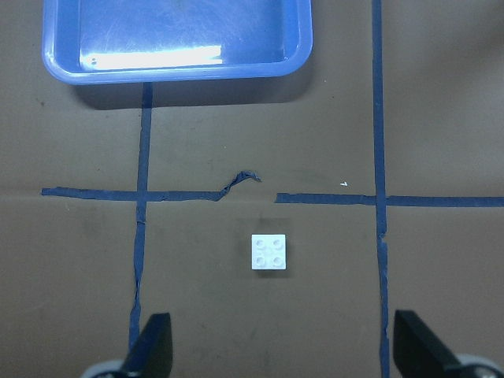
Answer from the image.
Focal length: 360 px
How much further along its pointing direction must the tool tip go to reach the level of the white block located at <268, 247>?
17.7 cm
